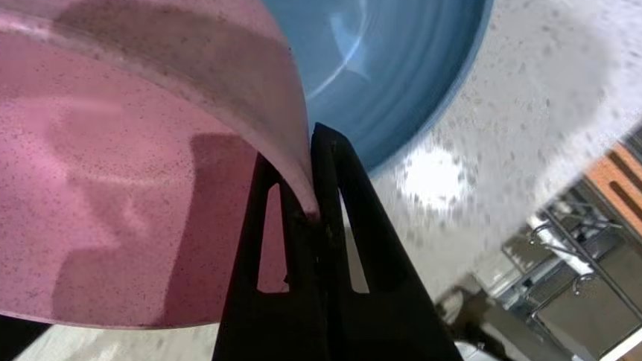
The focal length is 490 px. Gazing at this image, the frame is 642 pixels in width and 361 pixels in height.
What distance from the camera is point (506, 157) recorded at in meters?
0.208

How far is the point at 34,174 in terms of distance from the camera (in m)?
0.164

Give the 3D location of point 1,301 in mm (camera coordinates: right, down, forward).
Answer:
(-109, 41, 154)

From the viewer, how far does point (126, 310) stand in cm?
16.7

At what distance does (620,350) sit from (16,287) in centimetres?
52.1

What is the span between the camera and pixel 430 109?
188 millimetres

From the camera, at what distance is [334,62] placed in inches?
8.25

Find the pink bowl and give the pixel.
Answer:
(33, 139)

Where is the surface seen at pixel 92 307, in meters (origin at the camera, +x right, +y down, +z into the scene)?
(-0.082, 0.045, 0.165)

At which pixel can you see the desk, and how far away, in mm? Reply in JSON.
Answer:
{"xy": [554, 13], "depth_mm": 212}

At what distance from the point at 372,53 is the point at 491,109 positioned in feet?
0.177

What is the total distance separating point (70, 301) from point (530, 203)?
7.16 inches

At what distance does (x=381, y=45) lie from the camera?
0.675 ft

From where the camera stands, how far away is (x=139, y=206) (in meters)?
0.178

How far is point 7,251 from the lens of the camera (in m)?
0.158

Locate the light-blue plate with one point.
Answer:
[383,5]

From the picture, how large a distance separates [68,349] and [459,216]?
0.593ft
